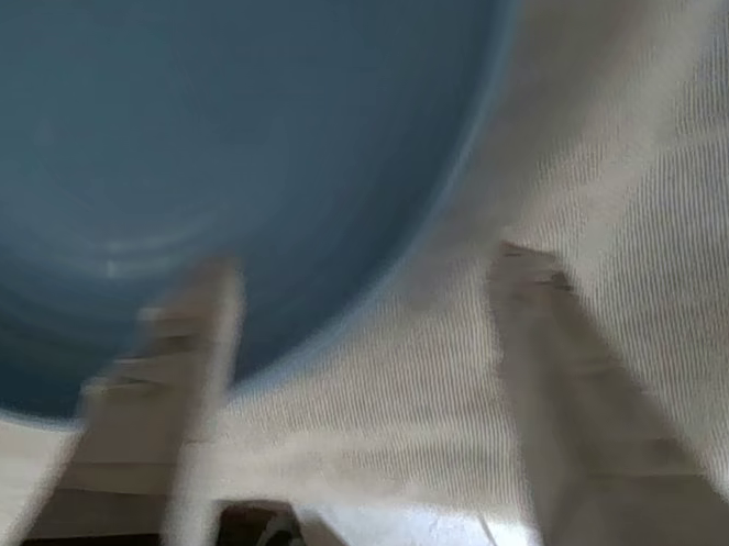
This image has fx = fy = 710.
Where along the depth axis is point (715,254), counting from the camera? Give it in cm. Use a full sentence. Point (715,254) lies at roughly 14.1 cm from the camera.
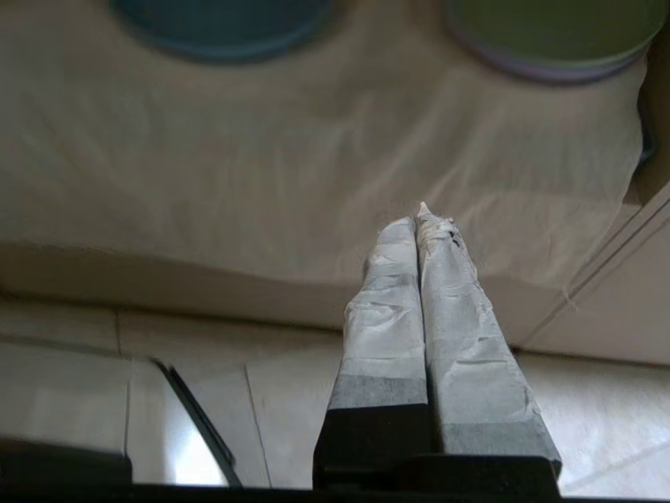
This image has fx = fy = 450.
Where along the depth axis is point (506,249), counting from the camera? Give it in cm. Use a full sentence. Point (506,249) lies at roughly 44.9 cm from the camera.
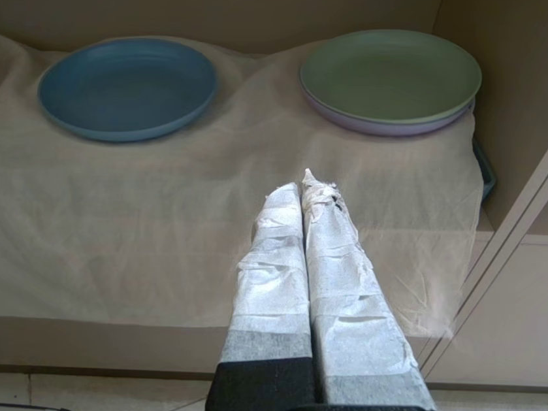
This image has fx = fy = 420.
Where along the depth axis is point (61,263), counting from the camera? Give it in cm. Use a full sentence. Point (61,263) lies at roughly 47.2 cm from the camera.
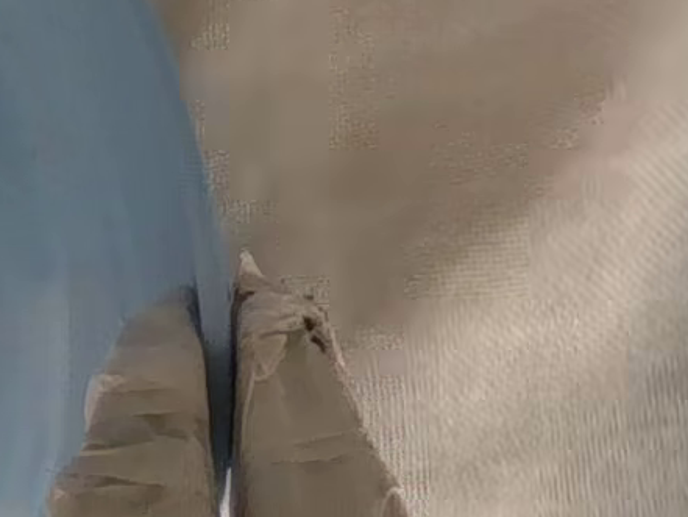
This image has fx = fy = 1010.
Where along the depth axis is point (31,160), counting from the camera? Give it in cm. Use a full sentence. Point (31,160) lies at roughly 14.6 cm from the camera.
